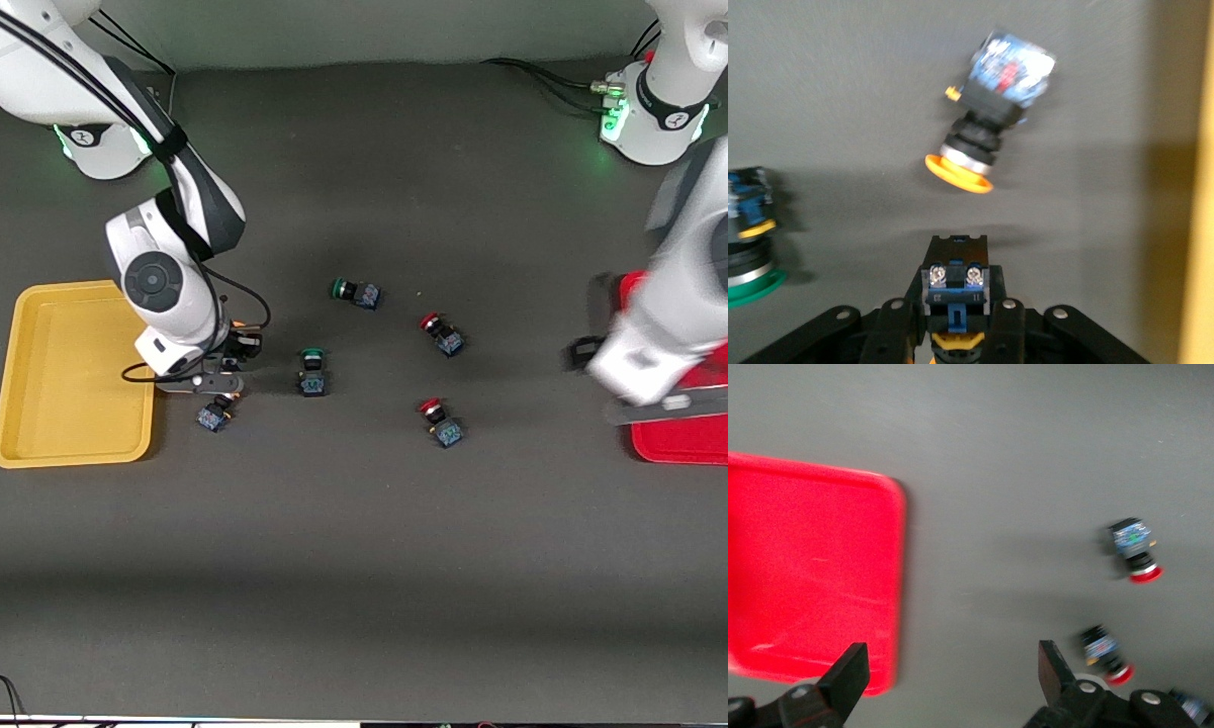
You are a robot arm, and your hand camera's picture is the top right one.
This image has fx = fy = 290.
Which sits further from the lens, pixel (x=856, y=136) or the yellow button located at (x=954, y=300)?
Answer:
pixel (x=856, y=136)
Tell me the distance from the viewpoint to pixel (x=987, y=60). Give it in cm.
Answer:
14.1 centimeters
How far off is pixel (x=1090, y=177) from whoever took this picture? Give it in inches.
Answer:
7.2 inches
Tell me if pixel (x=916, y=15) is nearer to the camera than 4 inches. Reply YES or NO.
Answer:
NO
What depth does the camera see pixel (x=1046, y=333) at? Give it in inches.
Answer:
4.2 inches
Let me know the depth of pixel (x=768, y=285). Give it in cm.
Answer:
18.0 centimeters
